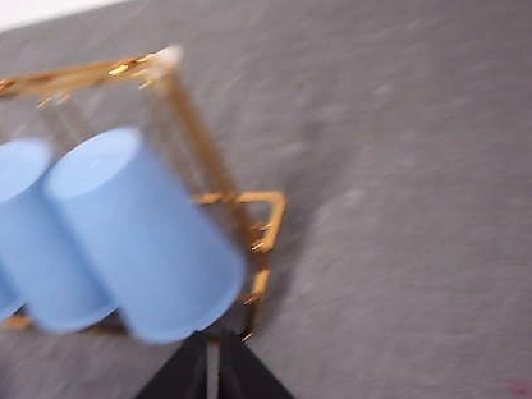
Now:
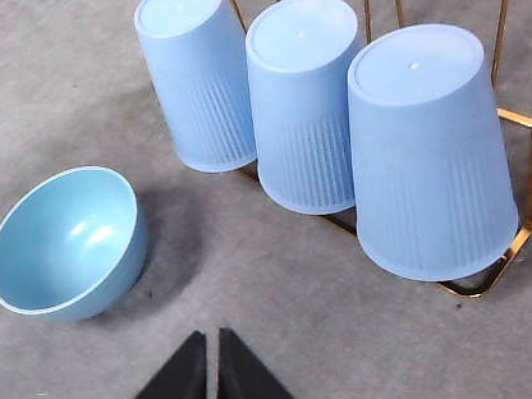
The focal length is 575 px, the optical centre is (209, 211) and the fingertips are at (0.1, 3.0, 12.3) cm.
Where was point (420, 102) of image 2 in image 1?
[104, 182]
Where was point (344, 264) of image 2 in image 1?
[136, 362]
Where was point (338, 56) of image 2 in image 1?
[40, 176]
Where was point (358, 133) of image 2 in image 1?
[79, 227]
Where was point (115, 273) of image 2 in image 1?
out of view
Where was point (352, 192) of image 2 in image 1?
[112, 291]
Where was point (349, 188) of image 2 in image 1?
[108, 288]
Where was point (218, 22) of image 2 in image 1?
out of view
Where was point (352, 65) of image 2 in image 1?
[50, 178]
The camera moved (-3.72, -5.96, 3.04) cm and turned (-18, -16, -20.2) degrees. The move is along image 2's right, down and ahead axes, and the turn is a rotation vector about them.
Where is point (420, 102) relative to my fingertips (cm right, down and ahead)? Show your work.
Match in image 1: (104, 182)
Lens distortion: small
With the camera's turn undone = (104, 182) rotated by (18, 16, 20.2) degrees = (313, -13)
Disparity in y = -13 - 102 = -115 px
Pixels from centre = -13 - 211 = -224 px
Depth = (focal length · move down - pixels from centre · move ahead) / disparity = (575 · (-5.96) - (-224) · 3.04) / (-115) = (-3427 - (-680.96)) / (-115) = -2746.04 / (-115) = 23.9 cm
Right of the camera = (x - centre x) · depth / focal length = (420 - 209) · 23.9 / 575 = 8.8 cm
Down from the camera = (y - centre y) · depth / focal length = (102 - 211) · 23.9 / 575 = -4.5 cm
Offset = (right, down, depth) - fingertips = (8.8, -4.5, 23.9) - (0.1, 3.0, 12.3) = (8.7, -7.5, 11.6) cm
Between the fingers? no
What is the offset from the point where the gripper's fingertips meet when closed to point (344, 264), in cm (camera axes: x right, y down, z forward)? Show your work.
Match in image 1: (136, 362)
Lens distortion: small
With the camera's turn undone = (136, 362) rotated by (18, 16, 20.2) degrees = (280, 175)
Disparity in y = 175 - 264 = -89 px
Pixels from centre = 175 - 211 = -36 px
Depth = (focal length · move down - pixels from centre · move ahead) / disparity = (575 · (-5.96) - (-36) · 3.04) / (-89) = (-3427 - (-109.44)) / (-89) = -3317.56 / (-89) = 37.3 cm
Right of the camera = (x - centre x) · depth / focal length = (344 - 209) · 37.3 / 575 = 8.8 cm
Down from the camera = (y - centre y) · depth / focal length = (264 - 211) · 37.3 / 575 = 3.4 cm
Offset = (right, down, depth) - fingertips = (8.8, 3.4, 37.3) - (0.1, 3.0, 12.3) = (8.7, 0.4, 25.0) cm
Between the fingers? no
